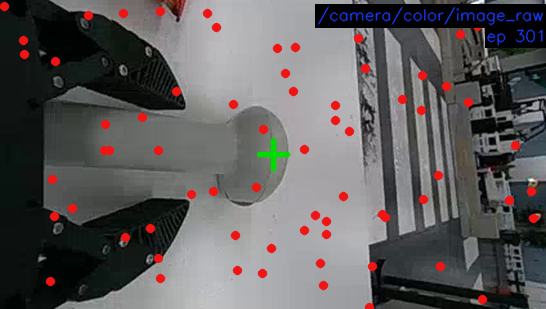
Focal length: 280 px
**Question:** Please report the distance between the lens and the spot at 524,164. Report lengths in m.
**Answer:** 11.24m

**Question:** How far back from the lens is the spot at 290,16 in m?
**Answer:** 0.34m

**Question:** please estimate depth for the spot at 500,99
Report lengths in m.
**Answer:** 7.98m

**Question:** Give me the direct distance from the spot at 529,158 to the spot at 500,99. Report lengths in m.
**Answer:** 5.21m

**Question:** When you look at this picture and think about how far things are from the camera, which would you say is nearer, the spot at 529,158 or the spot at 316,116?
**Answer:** the spot at 316,116

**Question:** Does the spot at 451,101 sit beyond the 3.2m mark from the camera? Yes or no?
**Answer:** yes

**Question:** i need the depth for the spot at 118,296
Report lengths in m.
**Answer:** 0.17m

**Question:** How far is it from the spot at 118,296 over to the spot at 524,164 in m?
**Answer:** 15.00m

